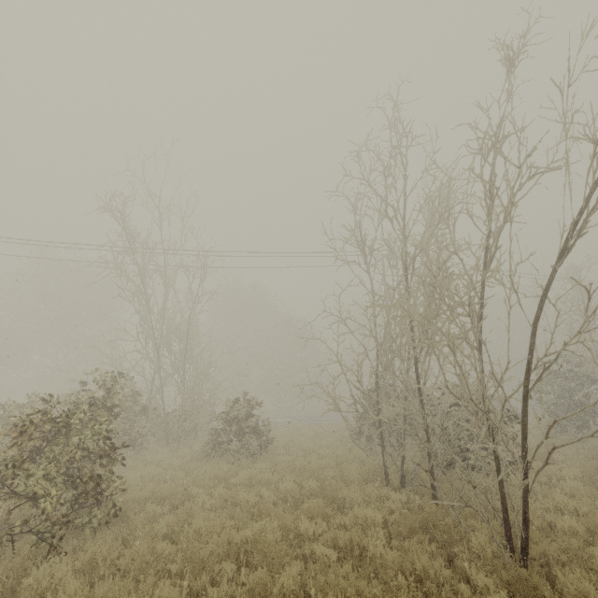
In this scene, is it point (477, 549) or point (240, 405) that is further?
point (240, 405)

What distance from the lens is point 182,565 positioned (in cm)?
493

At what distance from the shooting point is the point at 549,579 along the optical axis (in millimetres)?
4895

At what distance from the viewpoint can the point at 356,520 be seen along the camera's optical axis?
6.56m

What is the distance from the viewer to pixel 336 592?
419 centimetres

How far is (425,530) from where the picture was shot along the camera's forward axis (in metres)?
6.14

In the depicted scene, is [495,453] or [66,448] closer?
[495,453]

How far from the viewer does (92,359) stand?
103 feet

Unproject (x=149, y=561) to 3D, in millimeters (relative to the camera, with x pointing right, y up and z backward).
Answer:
(-2553, -4462, -5090)

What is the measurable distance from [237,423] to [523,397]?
11.2 metres

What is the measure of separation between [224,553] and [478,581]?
13.4 ft

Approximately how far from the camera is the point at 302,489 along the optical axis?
29.0 feet

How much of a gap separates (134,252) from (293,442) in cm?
1246

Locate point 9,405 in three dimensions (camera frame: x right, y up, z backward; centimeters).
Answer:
(-1031, -381, -1066)

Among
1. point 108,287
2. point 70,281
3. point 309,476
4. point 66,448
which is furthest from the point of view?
point 108,287

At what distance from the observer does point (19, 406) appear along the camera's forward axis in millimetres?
10734

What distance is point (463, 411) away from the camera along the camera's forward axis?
24.3ft

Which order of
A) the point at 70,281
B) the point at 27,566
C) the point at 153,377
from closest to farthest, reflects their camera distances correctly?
the point at 27,566 < the point at 153,377 < the point at 70,281

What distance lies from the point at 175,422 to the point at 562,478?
1665 centimetres

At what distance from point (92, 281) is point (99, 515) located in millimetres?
33494

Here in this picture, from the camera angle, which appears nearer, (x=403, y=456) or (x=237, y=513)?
(x=237, y=513)

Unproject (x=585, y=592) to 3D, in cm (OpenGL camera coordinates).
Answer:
(374, -384, -390)
